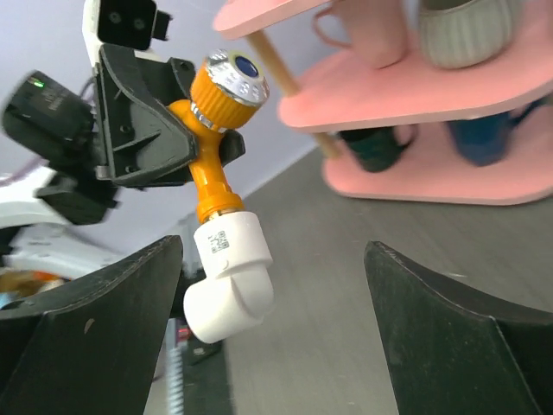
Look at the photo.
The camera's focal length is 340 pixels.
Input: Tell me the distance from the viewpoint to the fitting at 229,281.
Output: about 167 mm
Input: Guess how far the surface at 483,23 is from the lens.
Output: about 328 mm
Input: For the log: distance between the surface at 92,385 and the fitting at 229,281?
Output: about 90 mm
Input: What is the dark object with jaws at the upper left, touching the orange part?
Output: It is a robot gripper.
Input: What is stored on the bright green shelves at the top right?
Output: The shelves are pink rather than green, and they hold mugs.
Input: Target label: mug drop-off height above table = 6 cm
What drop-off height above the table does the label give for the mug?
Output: The label gives a height of 6 cm.
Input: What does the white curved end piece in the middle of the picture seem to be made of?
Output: It seems to be made of smooth plastic.
